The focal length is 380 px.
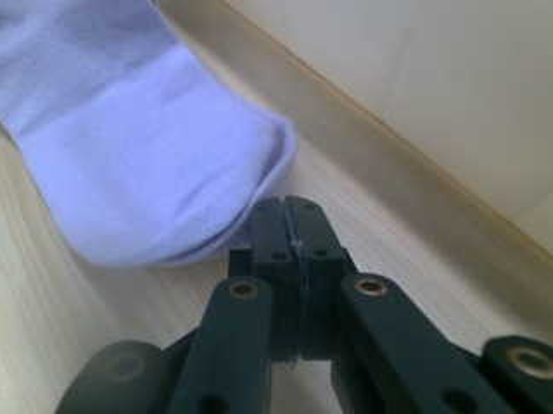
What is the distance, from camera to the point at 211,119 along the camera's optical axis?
137mm

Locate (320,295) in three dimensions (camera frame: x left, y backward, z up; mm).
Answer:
(-8, -72, -17)

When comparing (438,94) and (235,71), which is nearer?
(438,94)

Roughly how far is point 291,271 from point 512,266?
92 millimetres

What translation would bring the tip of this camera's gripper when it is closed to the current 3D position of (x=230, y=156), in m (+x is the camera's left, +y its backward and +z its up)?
(0.016, -0.012, 0.026)

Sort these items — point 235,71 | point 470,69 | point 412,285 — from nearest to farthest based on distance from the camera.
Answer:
point 470,69, point 412,285, point 235,71

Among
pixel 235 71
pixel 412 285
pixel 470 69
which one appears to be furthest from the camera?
pixel 235 71

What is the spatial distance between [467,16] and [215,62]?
4.31 inches

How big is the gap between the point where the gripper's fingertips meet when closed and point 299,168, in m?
0.040

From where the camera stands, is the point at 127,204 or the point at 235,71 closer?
the point at 127,204

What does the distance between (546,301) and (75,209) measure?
153mm

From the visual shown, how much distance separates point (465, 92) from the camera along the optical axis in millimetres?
109

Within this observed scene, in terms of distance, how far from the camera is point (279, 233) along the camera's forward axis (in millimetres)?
81

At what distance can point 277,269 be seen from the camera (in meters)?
0.072

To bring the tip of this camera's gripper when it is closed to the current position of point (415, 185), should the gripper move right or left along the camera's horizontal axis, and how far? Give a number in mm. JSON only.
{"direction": "right", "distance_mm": 50}

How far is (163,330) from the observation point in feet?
0.379

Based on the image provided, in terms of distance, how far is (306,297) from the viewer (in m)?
0.072

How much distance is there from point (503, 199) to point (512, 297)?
0.102 ft

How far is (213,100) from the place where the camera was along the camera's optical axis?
5.63 inches

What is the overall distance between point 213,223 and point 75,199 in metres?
0.054

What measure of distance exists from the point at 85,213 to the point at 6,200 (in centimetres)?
4.7

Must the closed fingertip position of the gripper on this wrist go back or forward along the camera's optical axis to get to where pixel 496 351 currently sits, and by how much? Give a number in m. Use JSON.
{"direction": "back", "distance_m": 0.055}

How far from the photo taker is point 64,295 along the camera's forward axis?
120 millimetres

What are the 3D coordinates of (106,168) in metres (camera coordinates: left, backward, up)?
(0.060, -0.128, 0.014)

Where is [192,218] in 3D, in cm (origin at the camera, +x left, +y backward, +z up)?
(2.4, -10.5, -0.3)

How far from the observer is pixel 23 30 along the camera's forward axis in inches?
5.83
